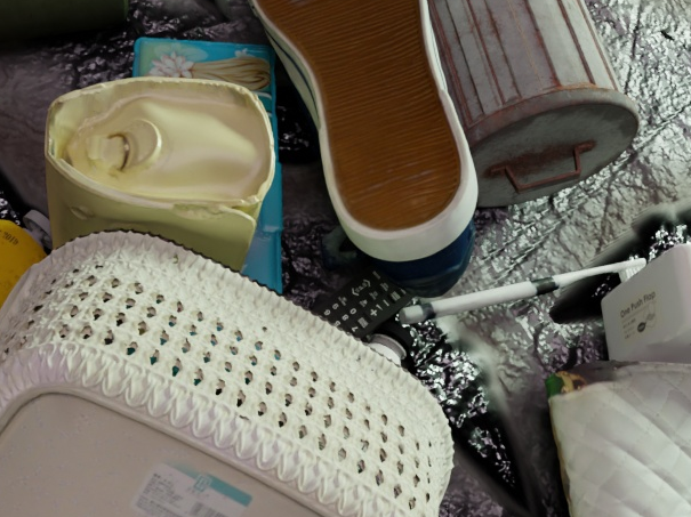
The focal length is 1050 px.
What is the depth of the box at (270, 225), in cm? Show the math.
Edge pixels: (259, 44), (274, 291)
Real size ≈ 15.4 cm
Size in the image = √((274 - 259)² + (291 - 44)²) = 247 px
Distance = focal length × real size / size in the image = 1050 × 15.4 / 247 = 65.5 cm
